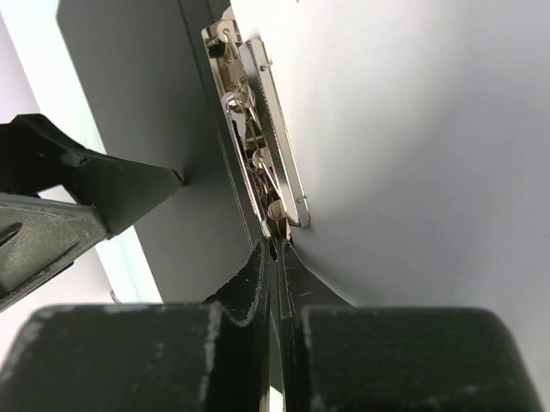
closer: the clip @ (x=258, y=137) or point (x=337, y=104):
Point (x=337, y=104)
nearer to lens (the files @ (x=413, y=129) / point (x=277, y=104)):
The files @ (x=413, y=129)
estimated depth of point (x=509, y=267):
7.0 cm
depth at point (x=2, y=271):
14.5 cm
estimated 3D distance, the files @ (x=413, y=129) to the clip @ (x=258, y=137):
6.1 cm
